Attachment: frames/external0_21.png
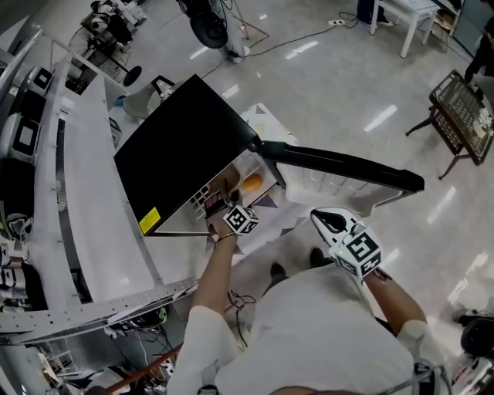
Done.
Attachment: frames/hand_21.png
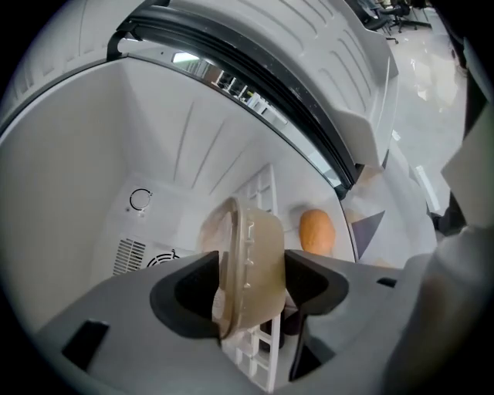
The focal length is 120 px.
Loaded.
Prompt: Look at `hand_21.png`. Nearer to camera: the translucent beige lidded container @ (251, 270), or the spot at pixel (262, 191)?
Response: The translucent beige lidded container @ (251, 270)

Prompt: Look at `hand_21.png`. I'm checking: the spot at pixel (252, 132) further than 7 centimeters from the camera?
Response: Yes

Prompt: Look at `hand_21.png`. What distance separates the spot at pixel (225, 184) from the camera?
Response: 21.7 centimeters

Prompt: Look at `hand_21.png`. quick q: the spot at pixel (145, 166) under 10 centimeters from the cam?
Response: No

